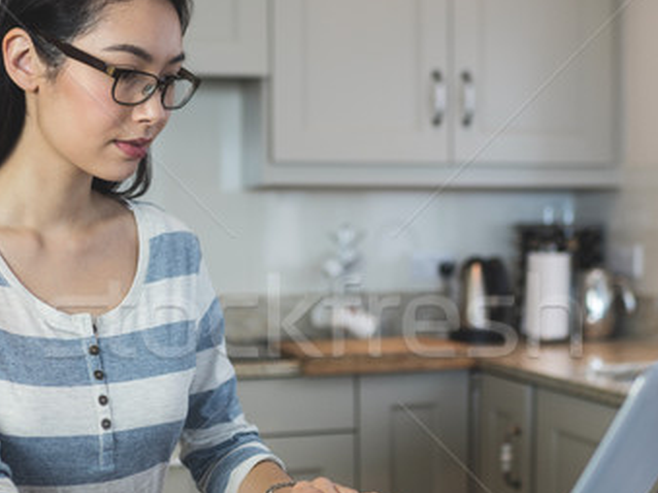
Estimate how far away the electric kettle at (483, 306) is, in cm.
316.2
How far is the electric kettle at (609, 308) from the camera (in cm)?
314.5
